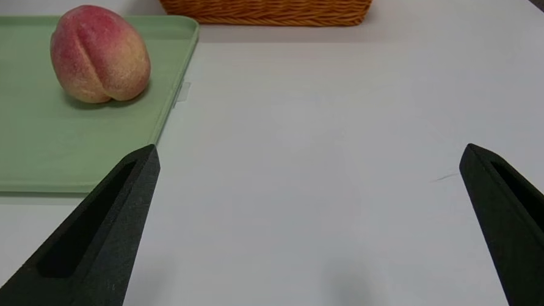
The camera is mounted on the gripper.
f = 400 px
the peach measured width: 6.9 cm
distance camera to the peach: 28.7 cm
